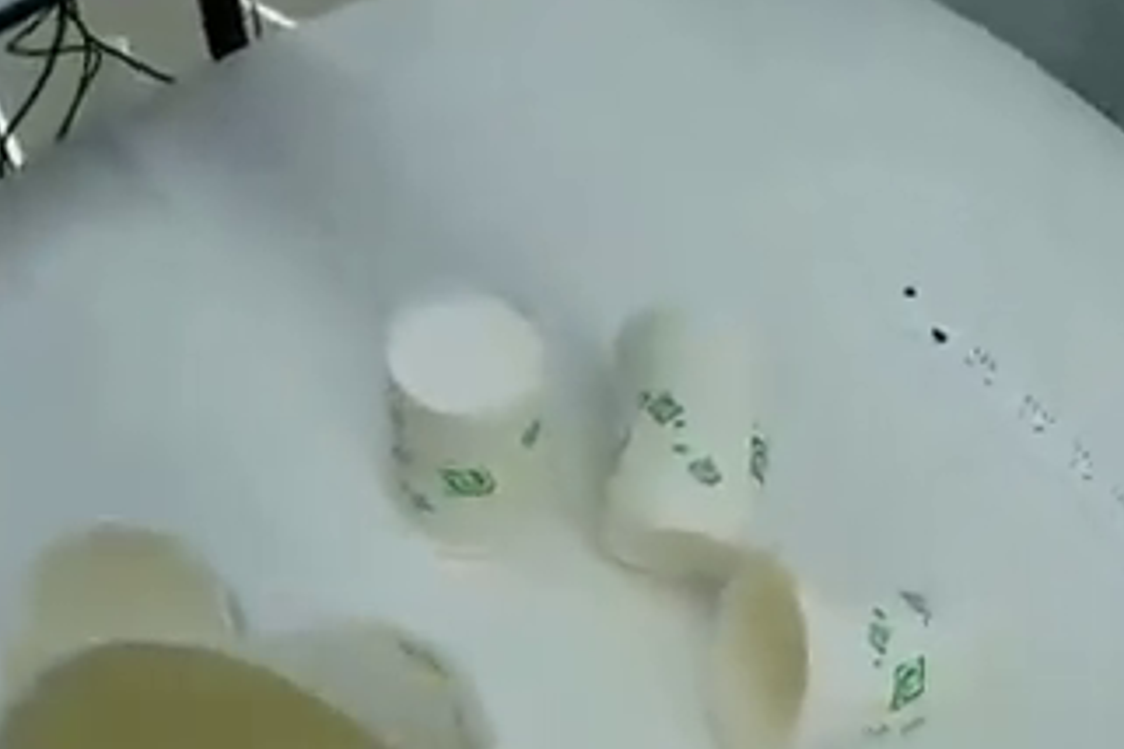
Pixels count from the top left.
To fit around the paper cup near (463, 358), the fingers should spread 4.9 cm.
